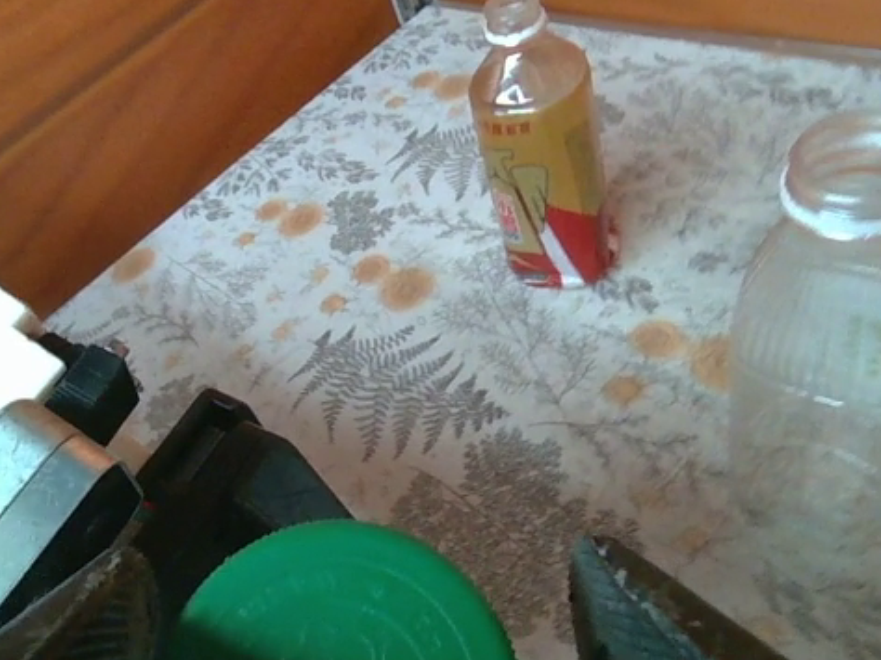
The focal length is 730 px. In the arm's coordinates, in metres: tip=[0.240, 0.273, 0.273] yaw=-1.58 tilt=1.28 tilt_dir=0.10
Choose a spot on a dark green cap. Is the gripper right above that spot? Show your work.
Dark green cap: at (335, 651)
Spot straight below the gripper: (361, 576)
Gap right in the picture: about 0.000 m
Gap up in the picture: about -0.013 m
Picture right, in the arm's axes = (cos(yaw), sin(yaw)) = (cos(-1.58), sin(-1.58)) = (-0.009, -1.000)
Picture up, in the arm's axes = (-sin(yaw), cos(yaw)) = (1.000, -0.009)
Move = gap right * picture right + gap up * picture up = 0.000 * (-0.009, -1.000) + (-0.013) * (1.000, -0.009) = (-0.013, 0.000) m
New position = tip + move = (0.240, 0.273) + (-0.013, 0.000) = (0.227, 0.273) m
Distance to move = sqrt((-0.013)^2 + 0.000^2) = 0.013 m
Lined up (within 0.02 m)? 0.013 < 0.02, so yes
